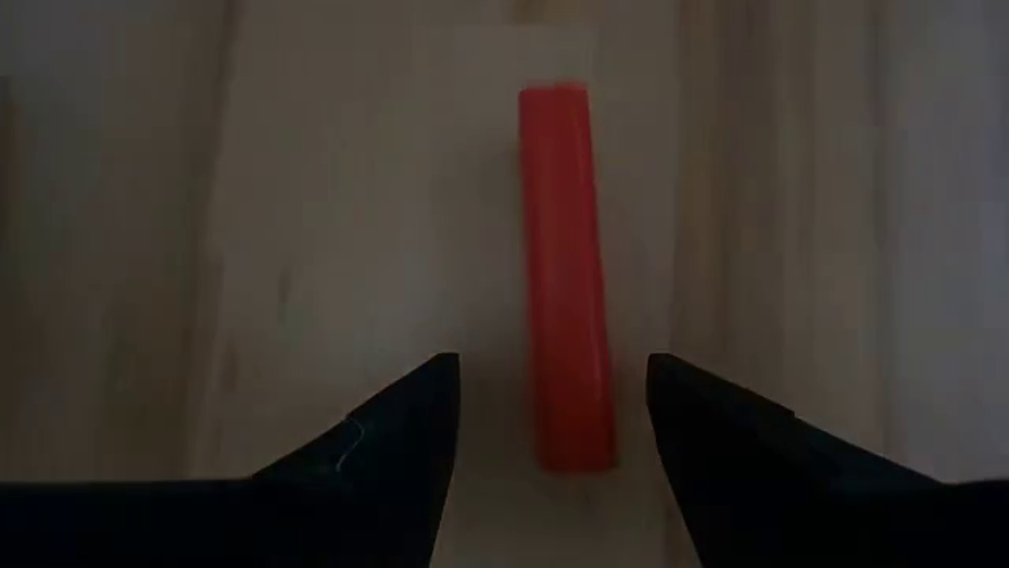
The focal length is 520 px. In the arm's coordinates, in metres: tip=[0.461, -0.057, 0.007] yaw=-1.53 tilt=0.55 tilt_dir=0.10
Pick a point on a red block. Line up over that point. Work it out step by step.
Red block: pixel (573, 388)
Going straight down, the gripper lands at: (558, 374)
Error right in the picture ≈ 0.003 m
Error up in the picture ≈ -0.003 m
Picture right, in the arm's axes = (cos(yaw), sin(yaw)) = (cos(-1.53), sin(-1.53)) = (0.041, -0.999)
Picture up, in the arm's axes = (-sin(yaw), cos(yaw)) = (0.999, 0.041)
Move = error right × picture right + error up × picture up = 0.003 × (0.041, -0.999) + (-0.003) × (0.999, 0.041) = (-0.003, -0.003) m
Goal = tip + move = (0.461, -0.057) + (-0.003, -0.003) = (0.458, -0.060) m
Length of the move = √((-0.003)² + (-0.003)²) = 0.004 m
Lined up before moving (within 0.02 m)? 0.004 < 0.02, so yes
